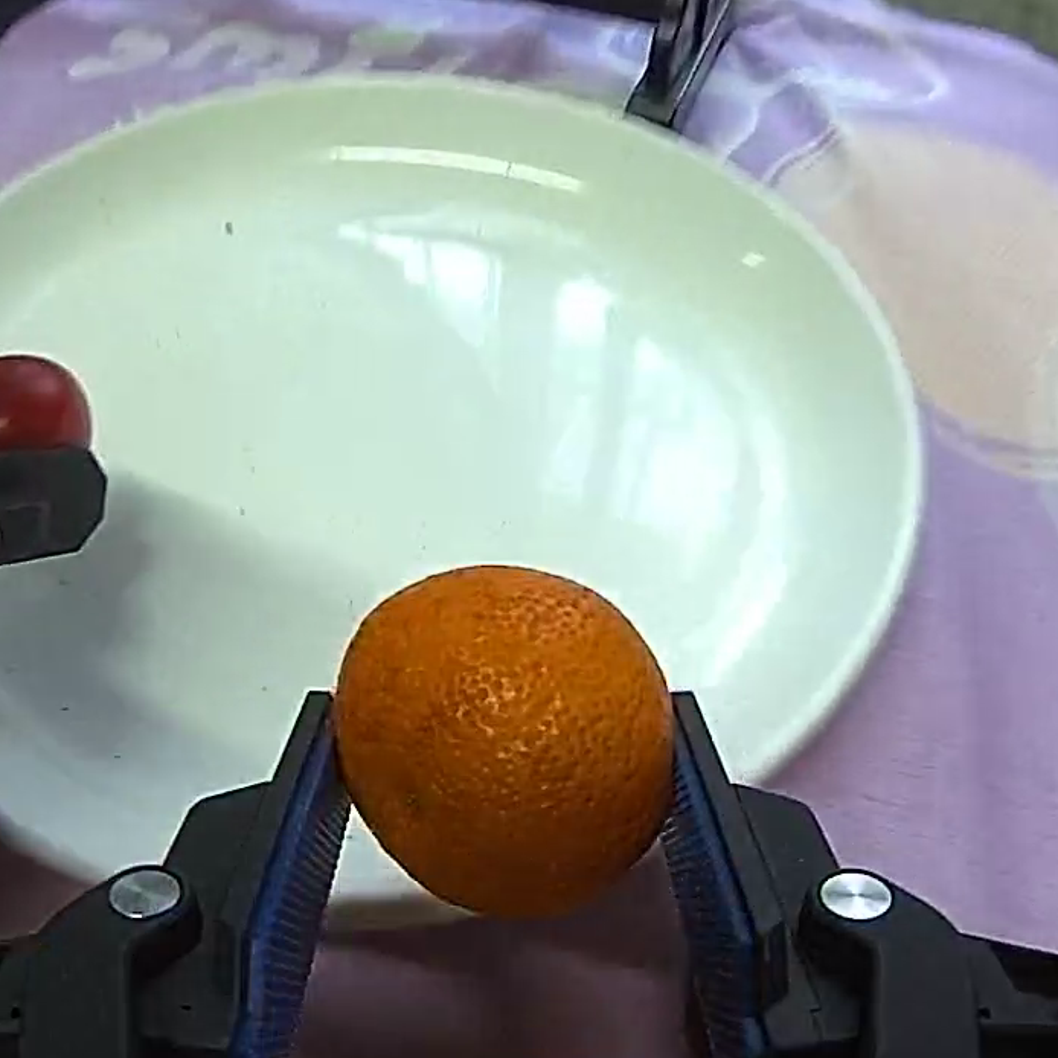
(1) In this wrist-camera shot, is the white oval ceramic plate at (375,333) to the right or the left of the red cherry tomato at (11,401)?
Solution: right
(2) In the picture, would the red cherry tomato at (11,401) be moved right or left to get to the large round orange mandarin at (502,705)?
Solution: right
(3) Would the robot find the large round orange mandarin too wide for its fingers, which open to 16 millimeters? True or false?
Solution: true
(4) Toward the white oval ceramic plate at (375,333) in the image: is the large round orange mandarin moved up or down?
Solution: up
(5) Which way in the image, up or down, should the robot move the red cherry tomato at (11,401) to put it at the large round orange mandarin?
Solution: down
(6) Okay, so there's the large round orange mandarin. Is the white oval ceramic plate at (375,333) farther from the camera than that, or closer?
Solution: farther
